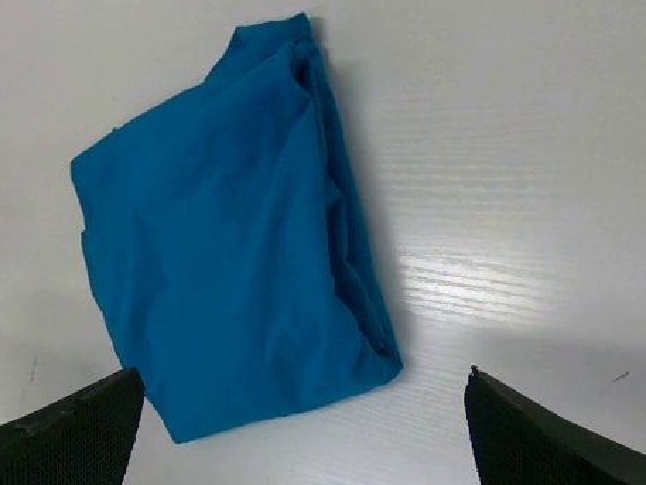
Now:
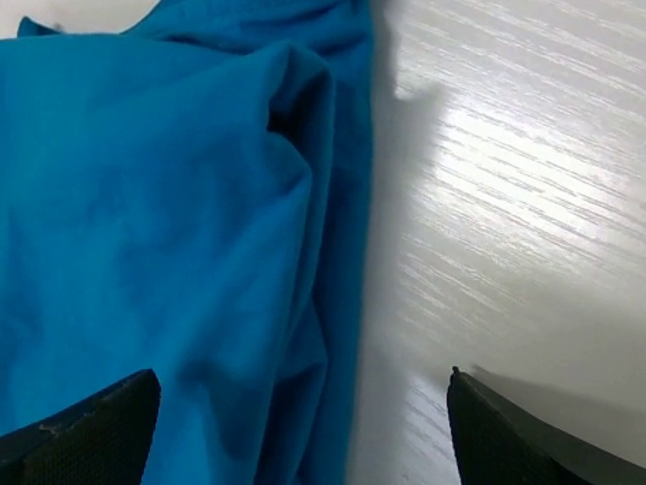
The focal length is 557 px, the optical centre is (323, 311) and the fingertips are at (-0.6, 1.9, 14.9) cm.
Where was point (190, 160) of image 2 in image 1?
[255, 107]
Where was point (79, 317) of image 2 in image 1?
[194, 247]
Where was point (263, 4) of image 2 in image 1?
[268, 47]
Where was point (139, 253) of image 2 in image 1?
[231, 179]
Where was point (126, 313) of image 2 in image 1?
[226, 222]
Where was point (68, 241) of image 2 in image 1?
[178, 204]
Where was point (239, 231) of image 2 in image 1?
[283, 140]
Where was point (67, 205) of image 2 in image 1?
[180, 179]
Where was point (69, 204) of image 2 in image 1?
[182, 177]
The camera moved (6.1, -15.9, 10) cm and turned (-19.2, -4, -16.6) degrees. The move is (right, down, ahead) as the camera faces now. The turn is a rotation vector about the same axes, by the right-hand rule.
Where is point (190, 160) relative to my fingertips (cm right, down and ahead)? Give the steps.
In image 1: (255, 107)
Lens distortion: small
Corrected for the turn = (255, 107) rotated by (19.2, 4, 16.6) degrees = (389, -150)
Shift in y = -150 - 160 = -310 px
Pixels from centre = -150 - 311 = -461 px
Depth = (focal length × move down - pixels from centre × move ahead) / shift = (557 × (-15.9) - (-461) × 10) / (-310) = (-8856.3 - (-4610)) / (-310) = -4246.3 / (-310) = 13.7 cm
Right of the camera = (x - centre x) × depth / focal length = (190 - 323) × 13.7 / 557 = -3.3 cm
Down from the camera = (y - centre y) × depth / focal length = (160 - 311) × 13.7 / 557 = -3.7 cm
Offset = (right, down, depth) - fingertips = (-3.3, -3.7, 13.7) - (-0.6, 1.9, 14.9) = (-2.7, -5.6, -1.2) cm
If I closed now, would that point be between the fingertips? no
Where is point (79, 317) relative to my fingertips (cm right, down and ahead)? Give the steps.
In image 1: (194, 247)
Lens distortion: small
Corrected for the turn = (194, 247) rotated by (19.2, 4, 16.6) degrees = (277, 13)
Shift in y = 13 - 317 = -304 px
Pixels from centre = 13 - 311 = -298 px
Depth = (focal length × move down - pixels from centre × move ahead) / shift = (557 × (-15.9) - (-298) × 10) / (-304) = (-8856.3 - (-2980)) / (-304) = -5876.3 / (-304) = 19.3 cm
Right of the camera = (x - centre x) × depth / focal length = (79 - 323) × 19.3 / 557 = -8.5 cm
Down from the camera = (y - centre y) × depth / focal length = (317 - 311) × 19.3 / 557 = 0.2 cm
Offset = (right, down, depth) - fingertips = (-8.5, 0.2, 19.3) - (-0.6, 1.9, 14.9) = (-7.9, -1.7, 4.4) cm
If I closed now, would that point be between the fingertips? no
